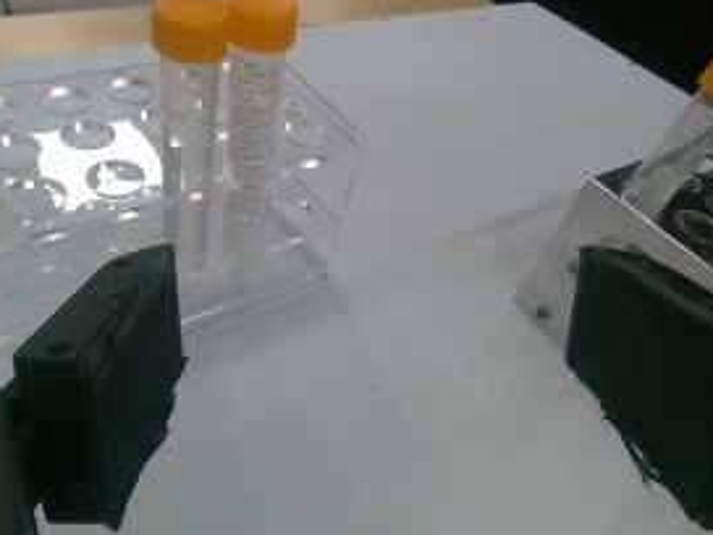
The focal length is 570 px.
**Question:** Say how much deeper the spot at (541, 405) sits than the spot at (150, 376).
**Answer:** Around 15.6 cm.

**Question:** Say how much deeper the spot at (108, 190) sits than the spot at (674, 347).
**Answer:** Around 8.8 cm.

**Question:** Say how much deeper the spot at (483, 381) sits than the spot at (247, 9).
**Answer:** Around 8.4 cm.

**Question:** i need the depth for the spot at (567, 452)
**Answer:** Around 22.5 cm.

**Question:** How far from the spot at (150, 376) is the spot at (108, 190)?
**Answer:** Around 10.4 cm.

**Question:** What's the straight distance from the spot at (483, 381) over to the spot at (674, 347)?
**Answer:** Around 16.4 cm.

